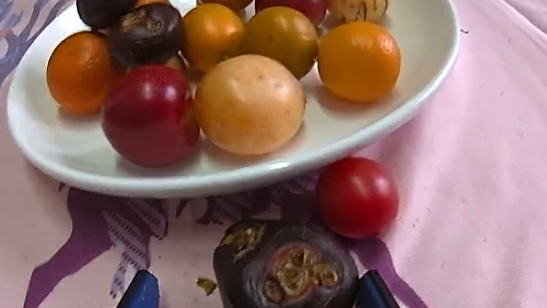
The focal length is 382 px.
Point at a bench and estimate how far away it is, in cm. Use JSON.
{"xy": [540, 121], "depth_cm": 15.4}
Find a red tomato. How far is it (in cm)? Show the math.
Pixel: (357, 196)
Endpoints: (315, 198), (399, 198)
Apparent size = 399 - 315 = 84 px
Physical size ≈ 2.9 cm
Distance from the camera = focal length * physical size / apparent size = 382 * 2.9 / 84 = 13.2 cm
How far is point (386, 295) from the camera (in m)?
0.097
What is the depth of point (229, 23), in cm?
17.4
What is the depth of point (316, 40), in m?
0.165
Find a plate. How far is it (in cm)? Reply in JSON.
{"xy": [438, 65], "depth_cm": 14.0}
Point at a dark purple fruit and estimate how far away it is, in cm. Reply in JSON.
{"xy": [285, 285], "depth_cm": 10.9}
